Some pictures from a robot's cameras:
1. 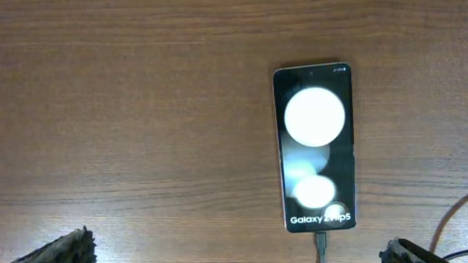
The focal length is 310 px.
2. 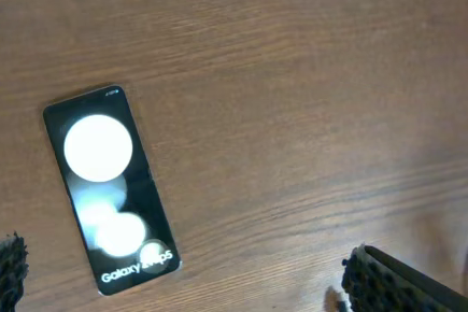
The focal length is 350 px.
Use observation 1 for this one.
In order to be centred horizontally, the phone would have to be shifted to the left.
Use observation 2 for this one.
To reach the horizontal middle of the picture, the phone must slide right.
